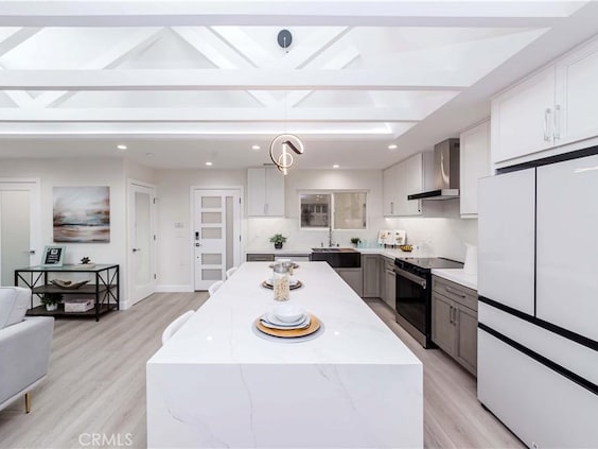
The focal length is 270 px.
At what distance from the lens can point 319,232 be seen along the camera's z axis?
5407 millimetres

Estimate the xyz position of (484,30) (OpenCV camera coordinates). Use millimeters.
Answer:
(1206, -1269, 1792)

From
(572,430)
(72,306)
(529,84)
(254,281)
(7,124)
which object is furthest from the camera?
(72,306)

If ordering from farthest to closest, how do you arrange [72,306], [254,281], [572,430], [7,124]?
[72,306], [7,124], [254,281], [572,430]

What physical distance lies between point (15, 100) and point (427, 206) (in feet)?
16.1

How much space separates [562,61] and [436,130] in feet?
4.34

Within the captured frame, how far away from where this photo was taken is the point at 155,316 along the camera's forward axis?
3.97 metres

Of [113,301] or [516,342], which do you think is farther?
[113,301]

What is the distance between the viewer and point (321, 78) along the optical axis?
6.03ft

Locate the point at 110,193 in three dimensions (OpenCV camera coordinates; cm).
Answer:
(-307, -50, 425)

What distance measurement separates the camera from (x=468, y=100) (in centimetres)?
217

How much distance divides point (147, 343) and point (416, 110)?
3.87 m

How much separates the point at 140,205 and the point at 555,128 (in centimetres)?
542

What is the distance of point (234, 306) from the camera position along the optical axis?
175 cm

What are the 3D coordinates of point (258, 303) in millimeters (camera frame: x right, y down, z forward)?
(-285, 540, 1830)

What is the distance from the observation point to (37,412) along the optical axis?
197 centimetres

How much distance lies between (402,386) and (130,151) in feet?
14.2

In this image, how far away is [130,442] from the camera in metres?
1.73

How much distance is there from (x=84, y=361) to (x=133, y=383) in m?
0.82

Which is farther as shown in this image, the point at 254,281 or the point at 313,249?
the point at 313,249

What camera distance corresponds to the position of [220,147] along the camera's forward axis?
3509 mm

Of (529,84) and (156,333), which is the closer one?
(529,84)

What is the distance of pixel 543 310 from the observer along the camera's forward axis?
5.30 ft
